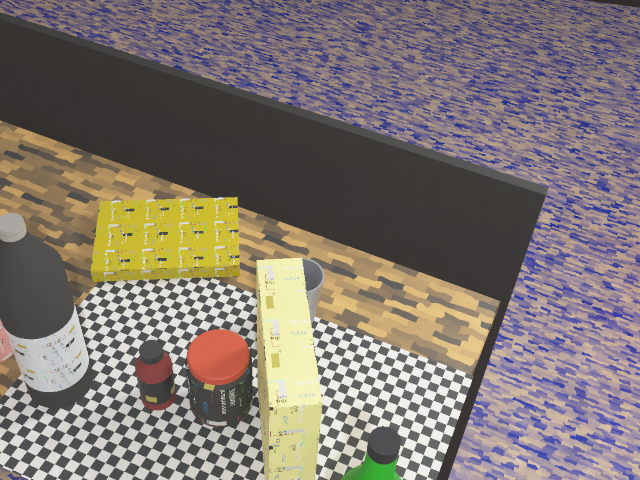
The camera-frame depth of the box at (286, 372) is 82.3 cm.
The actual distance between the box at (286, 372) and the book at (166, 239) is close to 51.9 cm.
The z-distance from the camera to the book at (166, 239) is 127.9 cm.
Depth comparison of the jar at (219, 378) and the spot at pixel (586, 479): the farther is the spot at pixel (586, 479).
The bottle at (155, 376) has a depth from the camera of 103.8 cm.
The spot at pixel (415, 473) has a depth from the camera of 104.7 cm.
